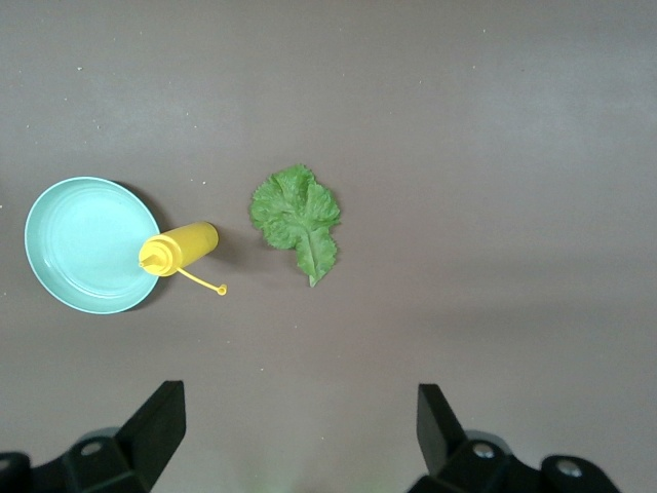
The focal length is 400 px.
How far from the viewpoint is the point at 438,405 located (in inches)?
5.05

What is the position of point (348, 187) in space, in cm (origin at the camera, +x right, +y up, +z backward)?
(2.5, 8.5, -55.8)

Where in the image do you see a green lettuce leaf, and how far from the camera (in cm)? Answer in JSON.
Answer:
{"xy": [298, 221], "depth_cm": 55.6}

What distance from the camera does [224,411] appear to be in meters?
0.63

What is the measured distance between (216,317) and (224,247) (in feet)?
0.36

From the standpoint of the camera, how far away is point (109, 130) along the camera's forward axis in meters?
0.55

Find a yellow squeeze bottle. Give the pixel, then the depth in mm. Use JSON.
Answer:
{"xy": [181, 247], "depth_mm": 447}

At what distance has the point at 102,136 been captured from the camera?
1.817 feet

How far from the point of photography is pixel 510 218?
0.56 m

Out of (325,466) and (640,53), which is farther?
(325,466)

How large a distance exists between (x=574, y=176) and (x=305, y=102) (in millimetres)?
385

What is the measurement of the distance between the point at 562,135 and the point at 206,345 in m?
0.59

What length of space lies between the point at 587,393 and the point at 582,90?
44.5 centimetres

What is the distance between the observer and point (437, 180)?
553 mm

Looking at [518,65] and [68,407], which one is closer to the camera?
[518,65]

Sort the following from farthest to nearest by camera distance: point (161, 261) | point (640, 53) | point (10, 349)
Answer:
1. point (10, 349)
2. point (640, 53)
3. point (161, 261)

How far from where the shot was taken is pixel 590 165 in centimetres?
54.2

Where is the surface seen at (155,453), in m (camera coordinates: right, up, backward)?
(-0.056, -0.065, -0.125)

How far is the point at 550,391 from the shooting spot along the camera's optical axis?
0.61 meters

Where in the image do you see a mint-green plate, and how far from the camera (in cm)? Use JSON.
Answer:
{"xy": [88, 243], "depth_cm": 57.9}
